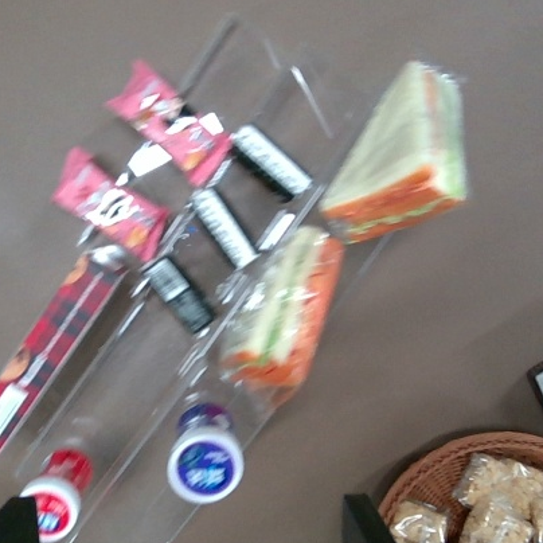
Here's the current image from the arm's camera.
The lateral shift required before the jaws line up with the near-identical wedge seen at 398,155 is 12.8 cm right.
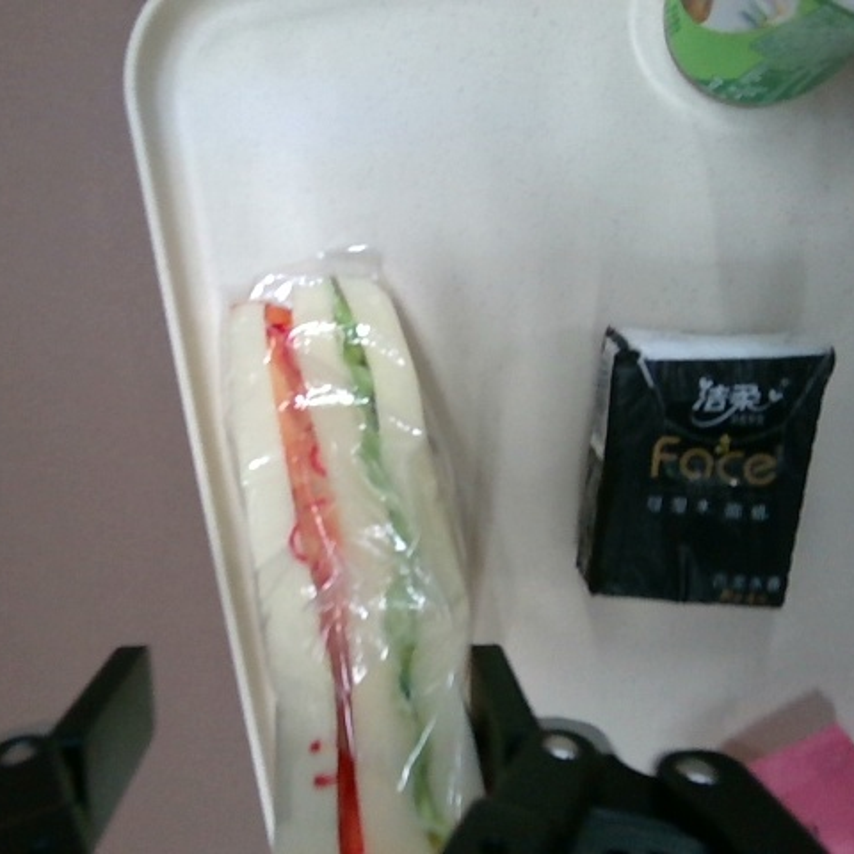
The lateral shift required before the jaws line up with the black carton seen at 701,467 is 9.8 cm right.
